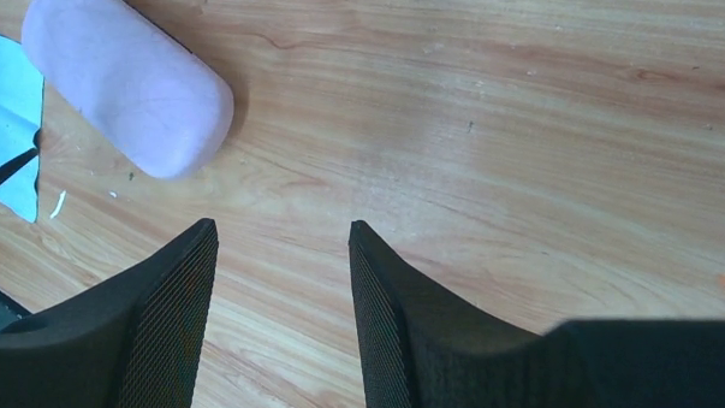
Ignoring sideways offset, the light blue cloth at x=0, y=84 is ahead of the fingertips along the approach axis by 0.230 m.
In the photo, the pale pink oval case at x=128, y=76 is found to the left of the gripper.
The distance from the camera to the pale pink oval case is 0.268 m.
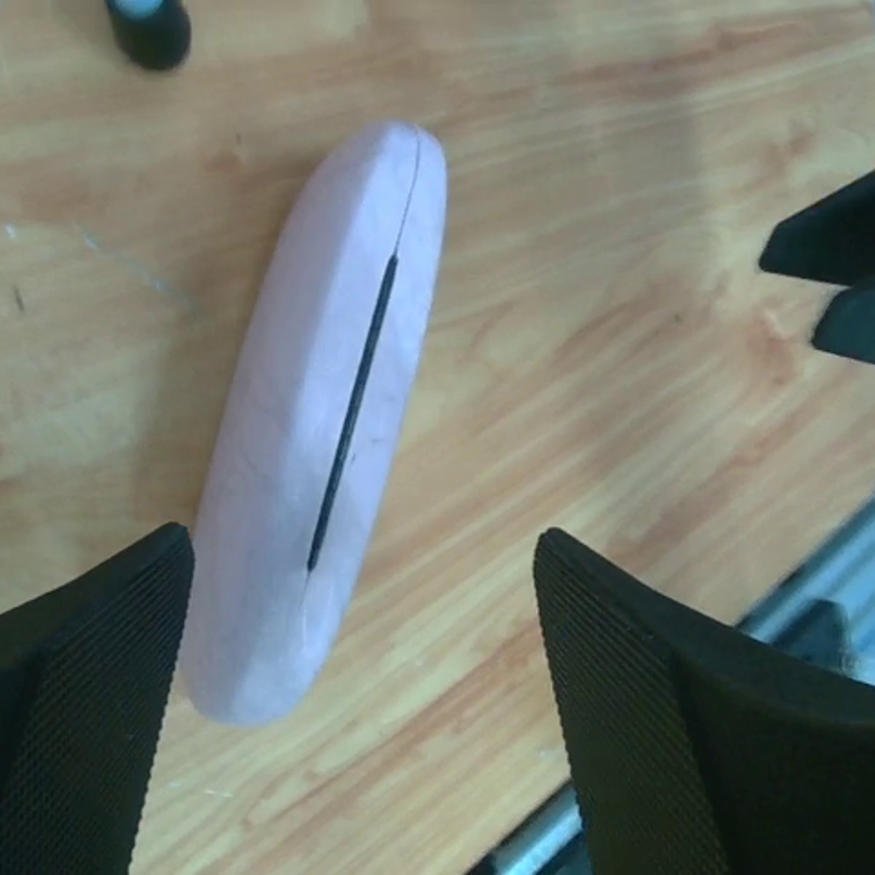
Ignoring sideways offset, the smooth pale pink oval case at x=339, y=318 is ahead of the fingertips along the approach axis by 0.058 m.
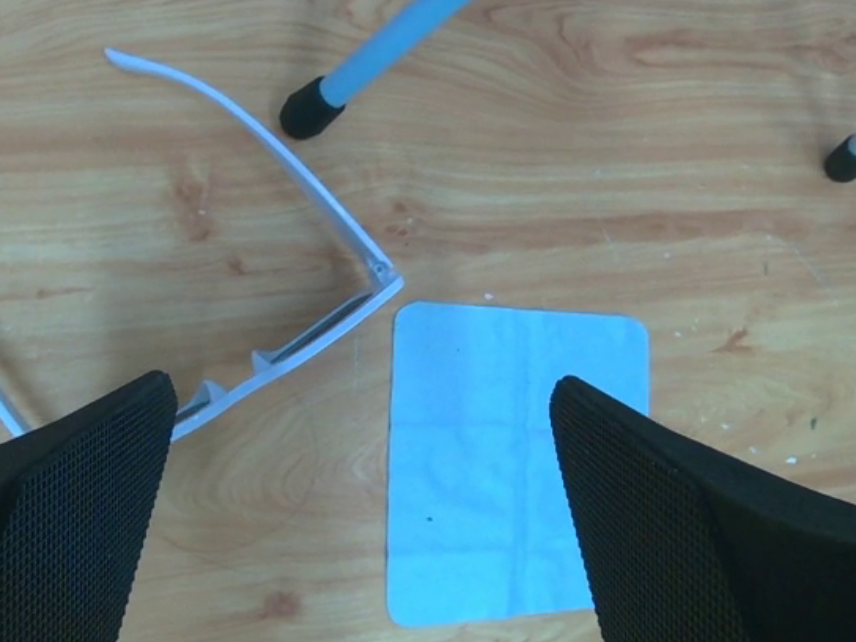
Ignoring sideways offset, the light blue cloth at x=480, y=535 is ahead of the fingertips along the approach axis by 0.034 m.
